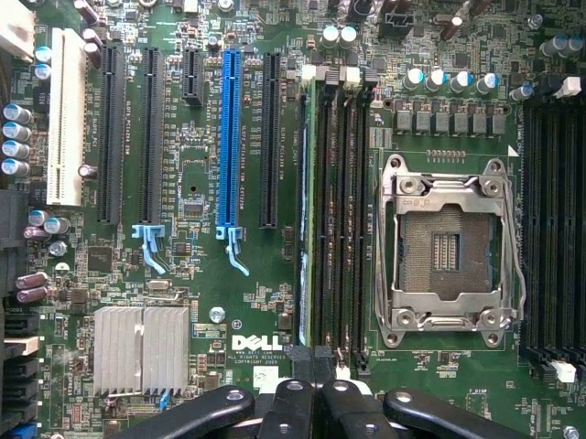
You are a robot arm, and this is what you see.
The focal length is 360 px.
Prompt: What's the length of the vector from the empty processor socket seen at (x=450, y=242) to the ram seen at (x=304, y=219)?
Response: Roughly 3.2 inches.

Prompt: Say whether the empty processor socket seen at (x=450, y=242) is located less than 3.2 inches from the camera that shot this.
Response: No.

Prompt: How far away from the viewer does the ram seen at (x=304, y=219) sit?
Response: The depth is 7.2 inches.

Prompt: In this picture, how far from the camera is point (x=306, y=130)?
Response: It's roughly 7.1 inches from the lens.

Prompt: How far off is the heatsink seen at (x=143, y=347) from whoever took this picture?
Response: The heatsink seen at (x=143, y=347) sits about 7.1 inches away.

